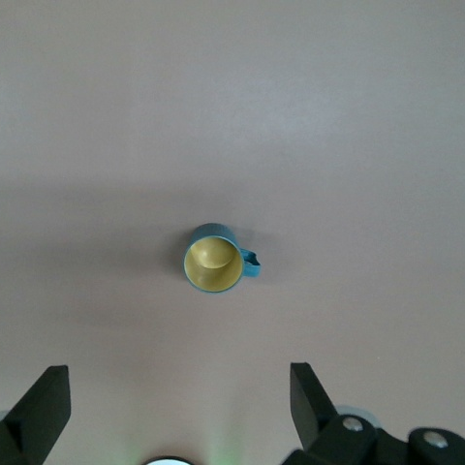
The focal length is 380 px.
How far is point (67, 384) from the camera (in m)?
0.16
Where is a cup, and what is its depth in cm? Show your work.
Pixel: (216, 263)
Endpoints: (202, 226), (231, 287)
Span in pixels = sqrt((231 - 202)**2 + (287 - 226)**2) = 68 px
Real span ~ 10.0 cm
Distance from the camera = focal length * real span / span in pixels = 380 * 10.0 / 68 = 55.9 cm
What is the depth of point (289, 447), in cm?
66.7
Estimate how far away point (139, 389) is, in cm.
64.9
